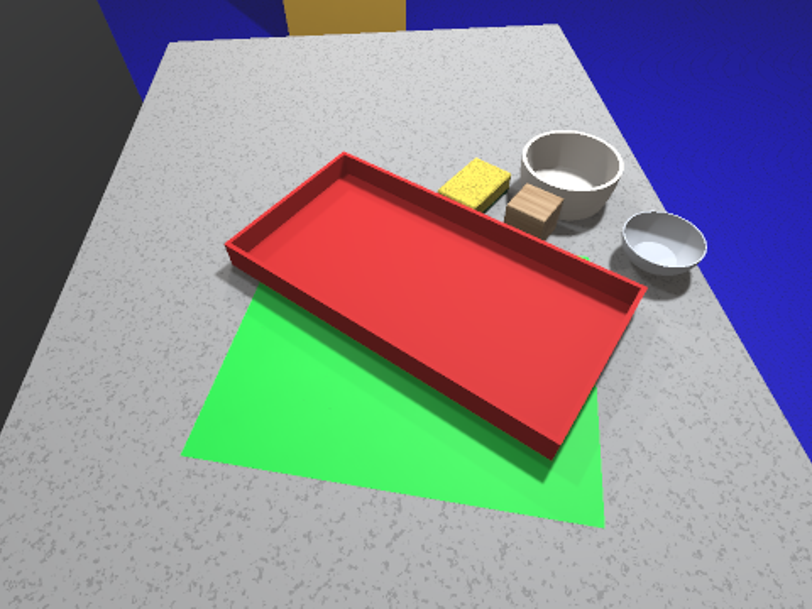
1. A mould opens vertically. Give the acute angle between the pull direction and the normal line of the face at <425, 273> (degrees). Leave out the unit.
0
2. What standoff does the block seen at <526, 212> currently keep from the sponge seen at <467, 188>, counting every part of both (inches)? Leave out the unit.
1.4
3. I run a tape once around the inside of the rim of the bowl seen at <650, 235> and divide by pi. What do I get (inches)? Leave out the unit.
3.4
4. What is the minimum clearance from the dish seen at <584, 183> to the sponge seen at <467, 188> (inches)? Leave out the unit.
0.5
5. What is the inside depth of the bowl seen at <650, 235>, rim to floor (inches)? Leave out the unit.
1.2
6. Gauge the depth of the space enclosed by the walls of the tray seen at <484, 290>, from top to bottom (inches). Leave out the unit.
1.2
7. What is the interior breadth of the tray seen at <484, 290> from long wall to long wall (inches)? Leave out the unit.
7.8
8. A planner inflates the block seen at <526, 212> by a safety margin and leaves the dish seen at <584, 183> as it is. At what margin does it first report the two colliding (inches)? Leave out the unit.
0.3
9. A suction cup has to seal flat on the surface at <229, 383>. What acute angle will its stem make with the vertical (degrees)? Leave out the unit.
0
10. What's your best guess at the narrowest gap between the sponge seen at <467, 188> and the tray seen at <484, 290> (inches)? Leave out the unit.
0.3
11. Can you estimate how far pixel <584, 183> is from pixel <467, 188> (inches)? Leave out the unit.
6.5
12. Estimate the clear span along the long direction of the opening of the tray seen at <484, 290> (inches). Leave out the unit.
15.7
